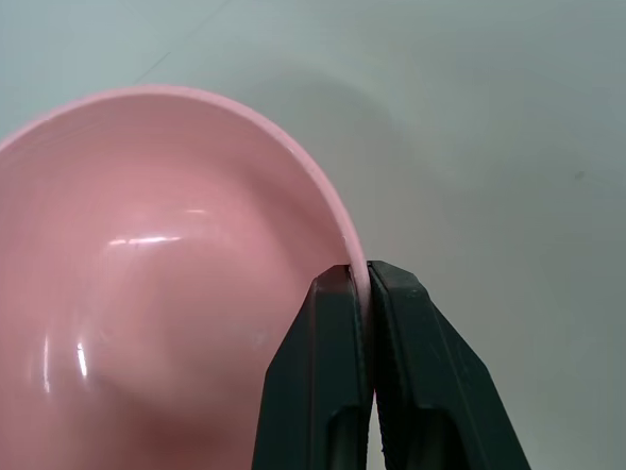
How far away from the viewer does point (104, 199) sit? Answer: 139 millimeters.
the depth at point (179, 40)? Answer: 234 millimeters.
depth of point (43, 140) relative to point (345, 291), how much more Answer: 41 millimeters.
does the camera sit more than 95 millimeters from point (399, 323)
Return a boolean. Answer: False
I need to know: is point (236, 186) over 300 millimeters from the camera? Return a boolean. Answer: False
